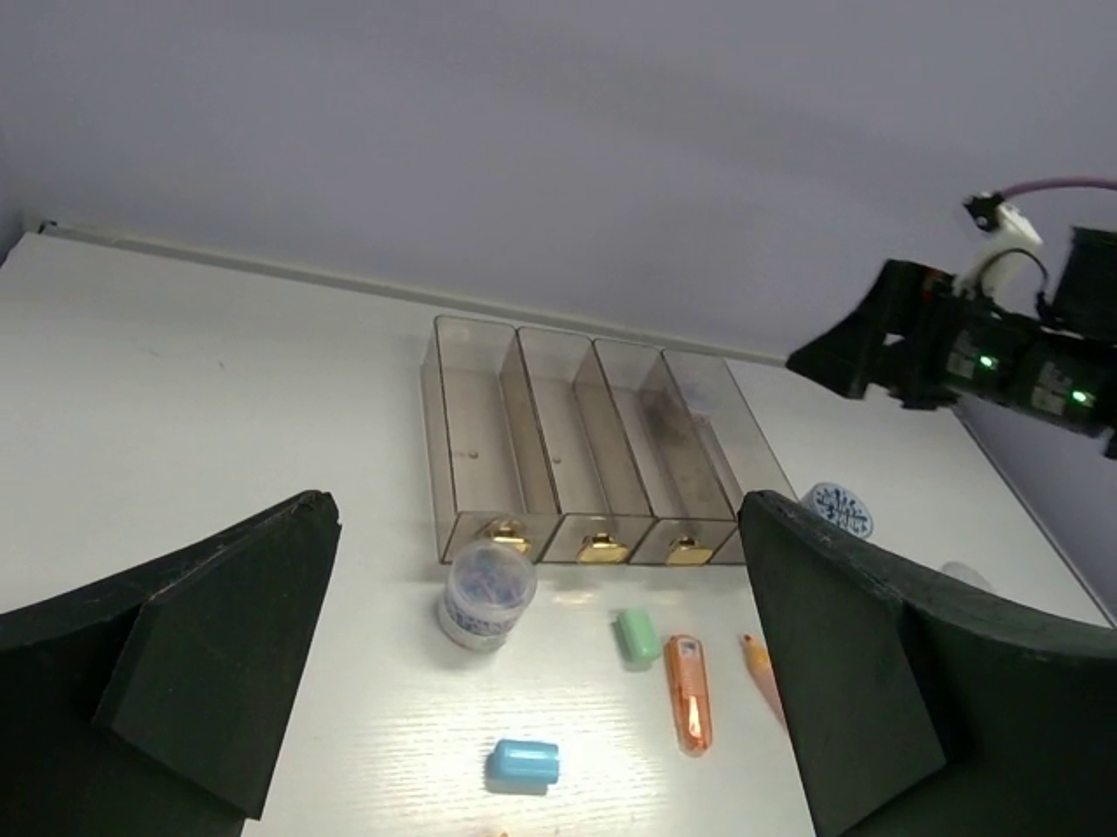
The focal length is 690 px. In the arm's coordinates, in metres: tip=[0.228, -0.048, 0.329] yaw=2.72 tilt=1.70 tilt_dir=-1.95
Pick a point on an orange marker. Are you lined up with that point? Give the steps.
Orange marker: pixel (685, 654)
Where the gripper would land if it went straight down: below the picture
Offset right in the picture ≈ 0.207 m
Offset up in the picture ≈ 0.157 m
Picture right, in the arm's axes = (cos(yaw), sin(yaw)) = (cos(2.72), sin(2.72)) = (-0.912, 0.409)
Picture up, in the arm's axes = (-sin(yaw), cos(yaw)) = (-0.409, -0.912)
Move = offset right × picture right + offset up × picture up = 0.207 × (-0.912, 0.409) + 0.157 × (-0.409, -0.912) = (-0.253, -0.059) m
Target = tip + move = (0.228, -0.048) + (-0.253, -0.059) = (-0.025, -0.107) m
Length of the move = √((-0.253)² + (-0.059)²) = 0.260 m
Lined up (within 0.02 m)? 0.260 ≥ 0.02, so no
